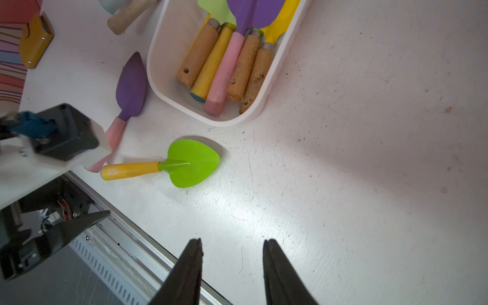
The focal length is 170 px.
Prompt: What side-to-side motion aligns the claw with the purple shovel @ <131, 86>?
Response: Just about 18.9 cm left.

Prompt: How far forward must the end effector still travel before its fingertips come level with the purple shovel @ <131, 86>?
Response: Looks like 25.8 cm.

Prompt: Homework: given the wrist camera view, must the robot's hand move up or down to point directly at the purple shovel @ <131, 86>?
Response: Up in the wrist-cam view.

